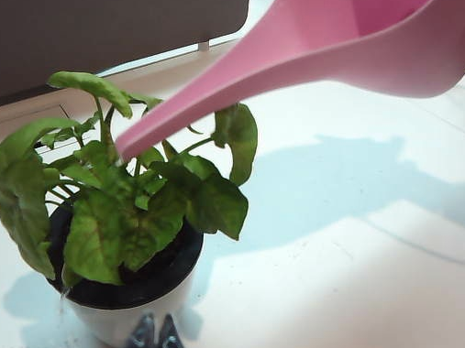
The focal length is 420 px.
Straight-line distance, gripper fingertips to the potted plant, in cm? -> About 15.3 cm.
How far is the watering can from my fingertips, in cm? -> About 37.6 cm.
